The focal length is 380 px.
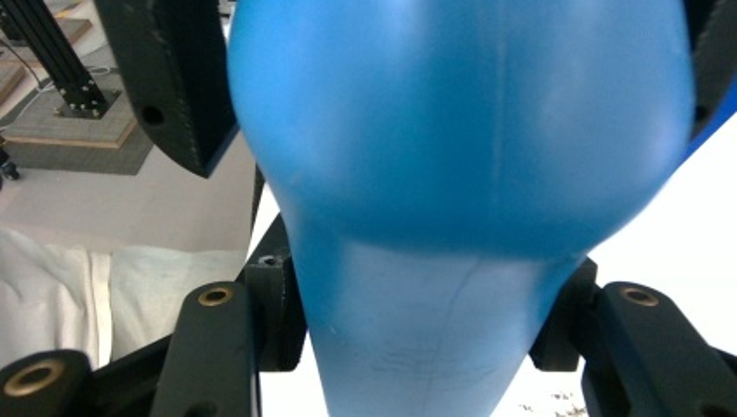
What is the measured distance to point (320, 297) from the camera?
0.203 feet

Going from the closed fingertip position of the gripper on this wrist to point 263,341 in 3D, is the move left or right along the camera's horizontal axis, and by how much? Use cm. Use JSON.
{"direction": "left", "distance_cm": 2.9}

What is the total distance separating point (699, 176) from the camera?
0.389 meters

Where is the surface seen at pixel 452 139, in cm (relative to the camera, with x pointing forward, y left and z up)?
(3.9, -0.9, 0.7)

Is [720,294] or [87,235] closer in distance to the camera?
[720,294]

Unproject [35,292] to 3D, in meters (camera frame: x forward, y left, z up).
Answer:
(0.358, 0.317, -0.081)

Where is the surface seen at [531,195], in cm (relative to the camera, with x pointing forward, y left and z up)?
(4.0, -1.7, 0.1)

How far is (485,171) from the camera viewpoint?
4.0 centimetres

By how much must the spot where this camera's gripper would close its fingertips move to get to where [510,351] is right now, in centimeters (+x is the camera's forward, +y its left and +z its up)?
(-4.3, -1.7, -2.0)

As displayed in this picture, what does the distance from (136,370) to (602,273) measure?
33.9 cm

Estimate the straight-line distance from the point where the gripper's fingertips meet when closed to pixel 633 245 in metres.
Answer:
0.313

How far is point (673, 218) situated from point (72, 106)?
1.701 meters

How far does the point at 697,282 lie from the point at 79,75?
64.98 inches

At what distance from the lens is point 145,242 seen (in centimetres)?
104.9

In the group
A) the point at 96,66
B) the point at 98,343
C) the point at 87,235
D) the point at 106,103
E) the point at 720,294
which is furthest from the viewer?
the point at 96,66

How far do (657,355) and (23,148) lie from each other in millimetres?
1718

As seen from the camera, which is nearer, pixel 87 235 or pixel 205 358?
pixel 205 358

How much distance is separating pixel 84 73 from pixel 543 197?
165.3 cm

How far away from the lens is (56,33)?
116.4 cm

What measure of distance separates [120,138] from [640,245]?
57.57 inches

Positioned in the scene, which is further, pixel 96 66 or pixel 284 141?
pixel 96 66

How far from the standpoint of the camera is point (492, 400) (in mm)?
86

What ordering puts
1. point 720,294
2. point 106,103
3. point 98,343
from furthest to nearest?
1. point 106,103
2. point 98,343
3. point 720,294

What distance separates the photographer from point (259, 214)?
1.104 ft

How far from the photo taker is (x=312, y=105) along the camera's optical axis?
41 millimetres

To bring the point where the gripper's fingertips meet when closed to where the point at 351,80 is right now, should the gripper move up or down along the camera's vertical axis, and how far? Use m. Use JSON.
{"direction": "up", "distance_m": 0.020}

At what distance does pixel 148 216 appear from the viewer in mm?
1104
